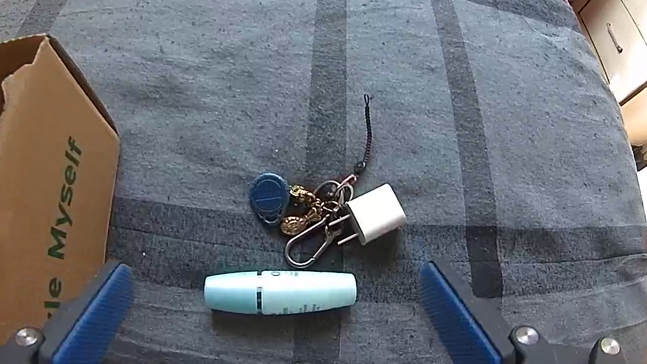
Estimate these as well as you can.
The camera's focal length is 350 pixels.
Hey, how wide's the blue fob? Just about 1.0 in.
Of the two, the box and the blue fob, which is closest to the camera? The box is in front.
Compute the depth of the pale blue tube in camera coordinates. Looks like 7.2 in.
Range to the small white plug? 7.9 in, roughly.
